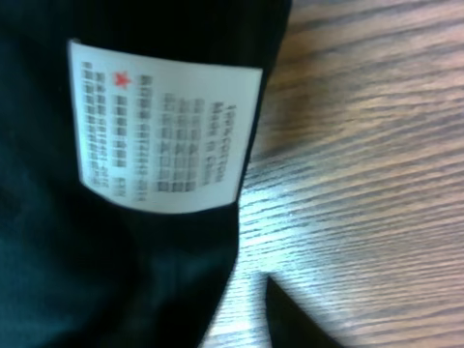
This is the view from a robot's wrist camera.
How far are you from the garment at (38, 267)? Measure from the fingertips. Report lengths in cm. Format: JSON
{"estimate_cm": 8.0}

